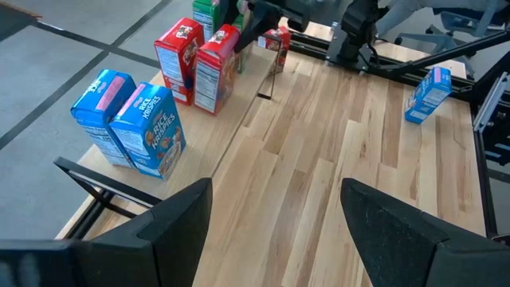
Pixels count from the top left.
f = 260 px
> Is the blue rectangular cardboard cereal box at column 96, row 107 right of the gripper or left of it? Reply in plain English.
Compared with the jaws, the blue rectangular cardboard cereal box at column 96, row 107 is off to the left.
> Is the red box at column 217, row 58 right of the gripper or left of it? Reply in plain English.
Compared with the jaws, the red box at column 217, row 58 is off to the left.
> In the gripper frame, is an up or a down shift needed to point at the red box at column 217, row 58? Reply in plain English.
For pointing at the red box at column 217, row 58, the required vertical shift in the end effector's frame is up.
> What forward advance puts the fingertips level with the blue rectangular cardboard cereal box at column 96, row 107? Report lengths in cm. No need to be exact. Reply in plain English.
Along the gripper's pointing direction, the blue rectangular cardboard cereal box at column 96, row 107 lies ahead of the fingertips by 19 cm.
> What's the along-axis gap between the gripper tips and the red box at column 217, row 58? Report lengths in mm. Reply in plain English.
Depth-wise, along the approach, the red box at column 217, row 58 lies in front of the fingers by 265 mm.
